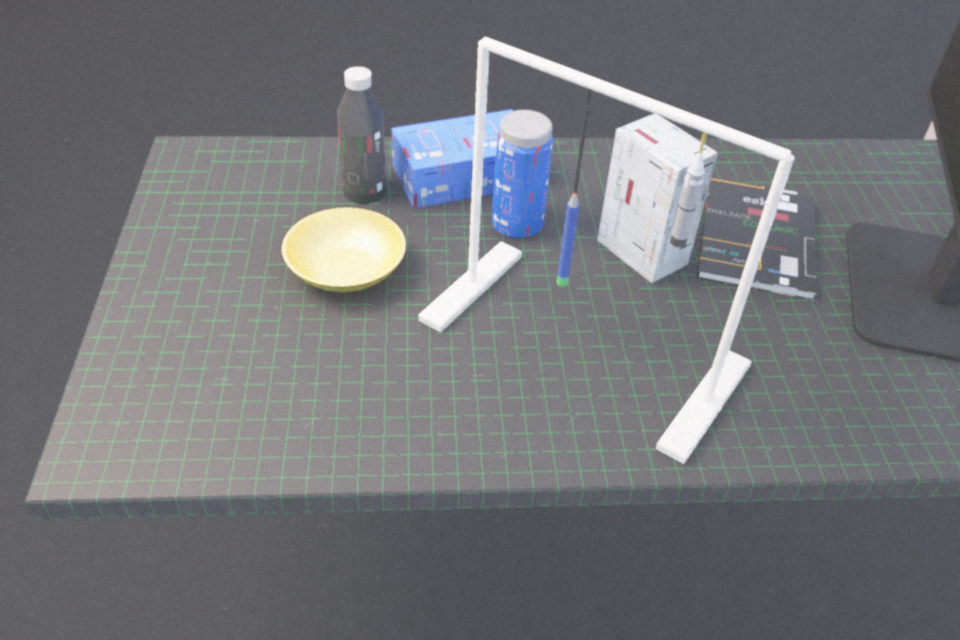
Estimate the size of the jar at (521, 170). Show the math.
True size ≈ 15.3 cm
Opposite edges: (516, 237), (527, 110)
Apparent size = √((527 - 516)² + (237 - 110)²) = 127 px
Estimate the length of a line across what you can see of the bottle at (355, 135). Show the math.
True size ≈ 5.3 cm
Opposite edges: (339, 137), (383, 134)
Apparent size = √((383 - 339)² + (137 - 134)²) = 44 px
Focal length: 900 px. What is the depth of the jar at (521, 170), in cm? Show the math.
Depth = focal length · true size / apparent size = 900 · 15.3 / 127 = 108.4 cm
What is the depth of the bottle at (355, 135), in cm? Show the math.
Depth = focal length · true size / apparent size = 900 · 5.3 / 44 = 108.4 cm
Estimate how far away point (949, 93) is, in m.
1.099
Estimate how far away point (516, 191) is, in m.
1.049
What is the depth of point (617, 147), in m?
1.008
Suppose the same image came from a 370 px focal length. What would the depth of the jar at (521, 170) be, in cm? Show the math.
Depth = focal length · true size / apparent size = 370 · 15.3 / 127 = 44.6 cm
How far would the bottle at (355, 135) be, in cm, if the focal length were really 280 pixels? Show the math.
Depth = focal length · true size / apparent size = 280 · 5.3 / 44 = 33.7 cm
